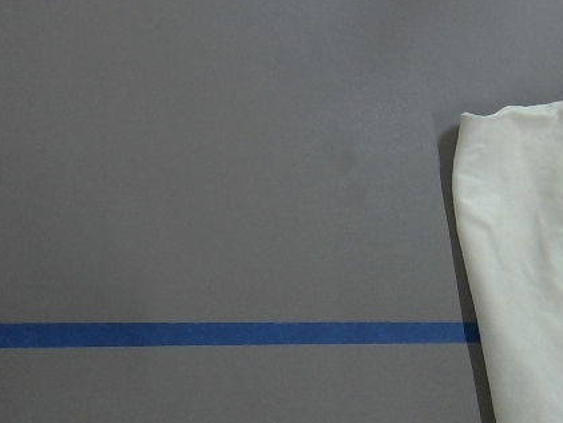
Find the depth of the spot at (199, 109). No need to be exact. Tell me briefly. Close to 12 inches.
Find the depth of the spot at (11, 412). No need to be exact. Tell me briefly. Close to 10 inches.
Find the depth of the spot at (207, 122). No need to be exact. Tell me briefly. Close to 12 inches.
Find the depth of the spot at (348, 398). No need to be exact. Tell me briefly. Close to 11 inches.
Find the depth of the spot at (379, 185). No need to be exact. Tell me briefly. Close to 13 inches.
